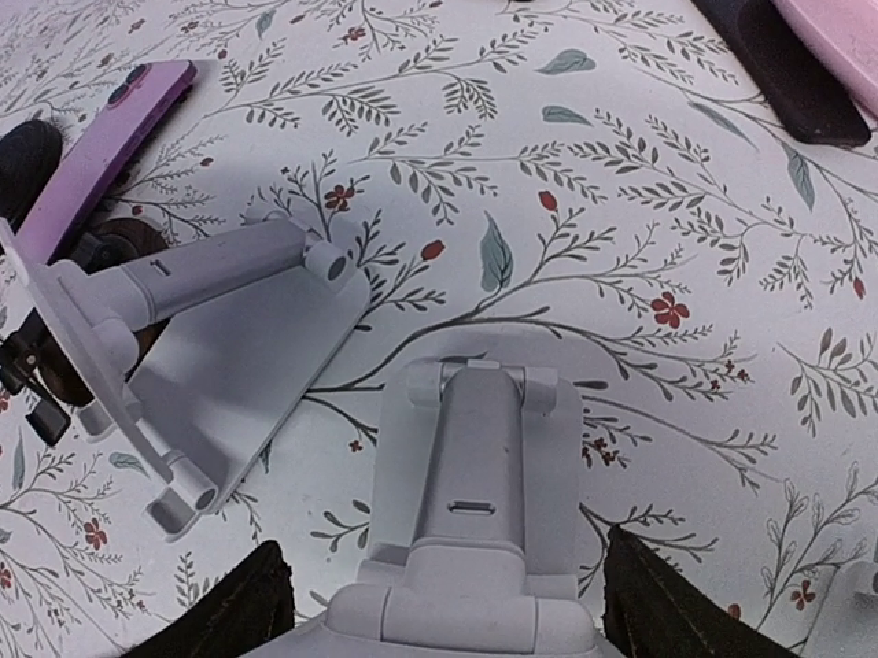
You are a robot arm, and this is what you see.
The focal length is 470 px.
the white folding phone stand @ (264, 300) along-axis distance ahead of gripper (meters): 0.094
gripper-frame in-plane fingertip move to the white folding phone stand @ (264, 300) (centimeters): 6.7 left, 2.4 up
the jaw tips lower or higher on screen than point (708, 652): higher
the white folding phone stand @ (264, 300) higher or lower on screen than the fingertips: higher
